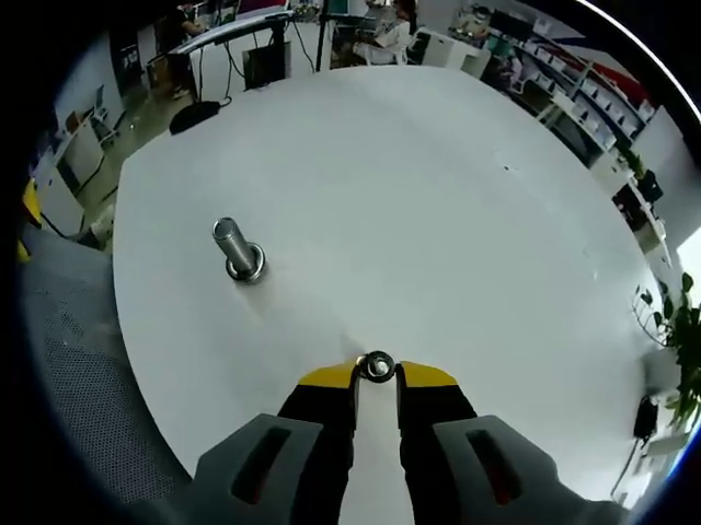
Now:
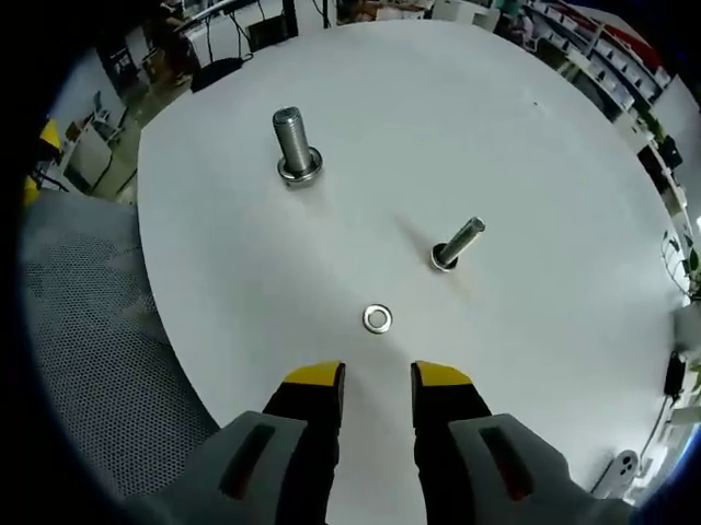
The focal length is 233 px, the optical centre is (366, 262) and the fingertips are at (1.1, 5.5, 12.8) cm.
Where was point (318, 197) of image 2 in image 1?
[264, 293]
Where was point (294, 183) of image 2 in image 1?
[240, 281]
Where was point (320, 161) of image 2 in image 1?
[264, 261]
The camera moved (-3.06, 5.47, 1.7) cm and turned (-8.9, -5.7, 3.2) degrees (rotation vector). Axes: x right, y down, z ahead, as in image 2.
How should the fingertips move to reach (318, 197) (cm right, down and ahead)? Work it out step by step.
Match in image 1: (264, 293)
Lens distortion: too large to triangulate
Depth by eye ≈ 17.6 cm
Right of the camera ≈ -3.8 cm
Down from the camera ≈ -5.2 cm
From the fingertips = (right, down, depth) − fingertips = (-3.8, -5.2, 17.6) − (1.1, 5.5, 12.8) = (-4.9, -10.7, 4.8) cm
If I closed now, would that point be between the fingertips? no
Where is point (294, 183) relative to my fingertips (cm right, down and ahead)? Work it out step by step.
Match in image 1: (240, 281)
Lens distortion: too large to triangulate
Depth by eye ≈ 16.6 cm
Right of the camera ≈ -5.6 cm
Down from the camera ≈ -6.2 cm
From the fingertips = (right, down, depth) − fingertips = (-5.6, -6.2, 16.6) − (1.1, 5.5, 12.8) = (-6.7, -11.7, 3.8) cm
If I closed now, would that point be between the fingertips? no
